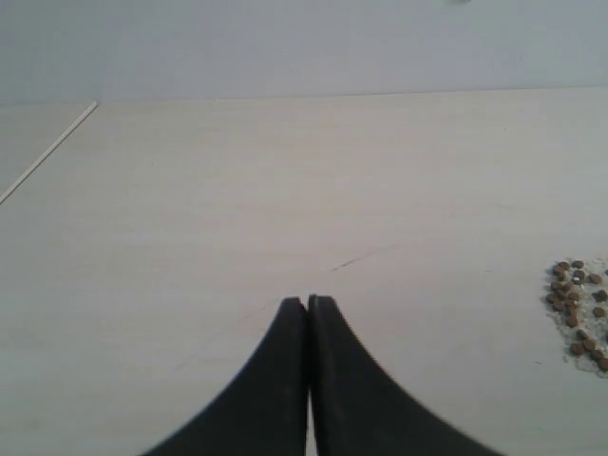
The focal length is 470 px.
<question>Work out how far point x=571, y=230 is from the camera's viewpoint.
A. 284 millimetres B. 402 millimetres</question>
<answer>B</answer>
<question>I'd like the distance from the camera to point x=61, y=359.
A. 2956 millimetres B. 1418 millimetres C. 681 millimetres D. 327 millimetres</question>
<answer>D</answer>
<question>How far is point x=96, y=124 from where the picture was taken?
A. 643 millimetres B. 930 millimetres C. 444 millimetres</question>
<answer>A</answer>
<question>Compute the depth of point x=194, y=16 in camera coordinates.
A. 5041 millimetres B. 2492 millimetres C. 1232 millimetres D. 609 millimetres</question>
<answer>D</answer>
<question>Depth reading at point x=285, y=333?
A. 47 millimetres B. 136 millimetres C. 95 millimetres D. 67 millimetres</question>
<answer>C</answer>
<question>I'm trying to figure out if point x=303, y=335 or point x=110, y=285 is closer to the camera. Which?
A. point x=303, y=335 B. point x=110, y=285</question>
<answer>A</answer>
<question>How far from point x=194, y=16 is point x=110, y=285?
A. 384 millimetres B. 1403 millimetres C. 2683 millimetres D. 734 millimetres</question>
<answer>A</answer>
